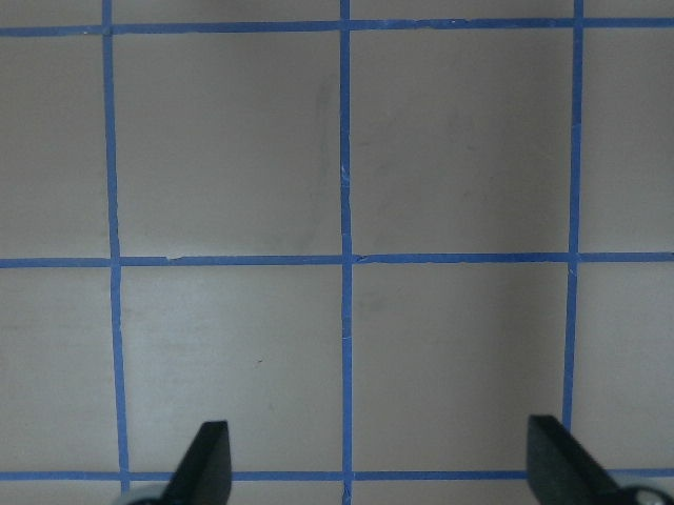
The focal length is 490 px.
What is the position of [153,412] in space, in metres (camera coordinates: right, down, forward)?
(-0.205, 0.177, 0.523)

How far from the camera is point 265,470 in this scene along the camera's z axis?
52.8 centimetres

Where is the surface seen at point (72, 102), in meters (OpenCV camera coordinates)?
(-0.278, -0.151, 0.497)

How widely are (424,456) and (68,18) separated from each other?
58.7 centimetres

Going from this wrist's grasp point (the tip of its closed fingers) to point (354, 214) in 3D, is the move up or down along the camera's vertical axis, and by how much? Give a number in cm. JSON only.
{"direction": "up", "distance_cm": 9.7}

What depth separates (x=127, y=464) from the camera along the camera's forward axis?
1.733 ft

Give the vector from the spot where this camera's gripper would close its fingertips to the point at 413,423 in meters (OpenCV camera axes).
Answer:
(0.064, 0.127, 0.362)

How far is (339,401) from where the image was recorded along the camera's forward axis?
1.708 feet

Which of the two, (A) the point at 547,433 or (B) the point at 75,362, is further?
(B) the point at 75,362

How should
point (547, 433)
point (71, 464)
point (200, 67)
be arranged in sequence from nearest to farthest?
point (547, 433) < point (200, 67) < point (71, 464)

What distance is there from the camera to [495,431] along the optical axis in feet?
1.712

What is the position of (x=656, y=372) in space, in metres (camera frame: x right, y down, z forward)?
(0.333, 0.132, 0.515)

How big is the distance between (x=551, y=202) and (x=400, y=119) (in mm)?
177

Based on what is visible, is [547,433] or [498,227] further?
[498,227]

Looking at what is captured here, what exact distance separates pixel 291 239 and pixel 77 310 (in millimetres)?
240

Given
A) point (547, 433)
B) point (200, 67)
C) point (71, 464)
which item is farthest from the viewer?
point (71, 464)

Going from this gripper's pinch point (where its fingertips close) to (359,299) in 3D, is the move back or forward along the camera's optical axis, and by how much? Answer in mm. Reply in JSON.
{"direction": "forward", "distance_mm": 352}

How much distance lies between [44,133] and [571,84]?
54.1cm

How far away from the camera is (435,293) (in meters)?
0.510

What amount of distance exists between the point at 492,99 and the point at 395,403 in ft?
1.091

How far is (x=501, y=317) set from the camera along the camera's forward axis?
512mm

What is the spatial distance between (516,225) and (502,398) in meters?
0.184

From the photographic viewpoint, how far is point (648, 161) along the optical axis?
19.58 inches

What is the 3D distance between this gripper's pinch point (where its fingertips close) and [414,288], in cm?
35.7

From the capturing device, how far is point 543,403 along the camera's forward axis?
1.702 feet

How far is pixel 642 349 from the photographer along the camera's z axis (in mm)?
513

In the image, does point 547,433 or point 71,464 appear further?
point 71,464
